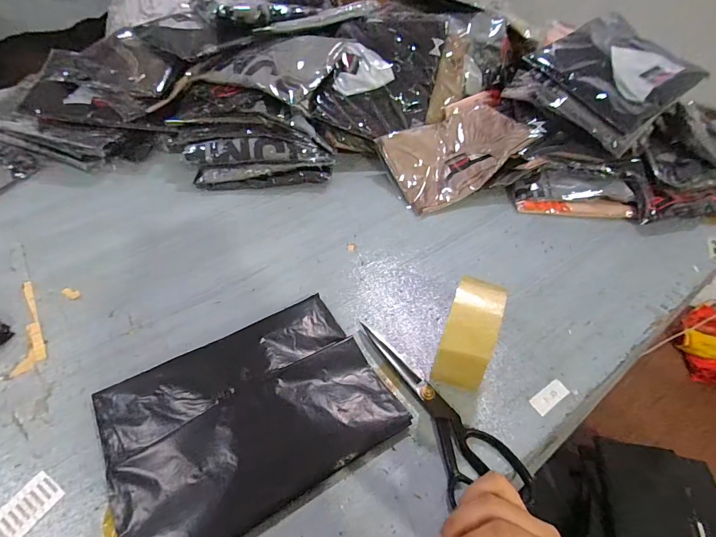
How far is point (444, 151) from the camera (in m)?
0.661
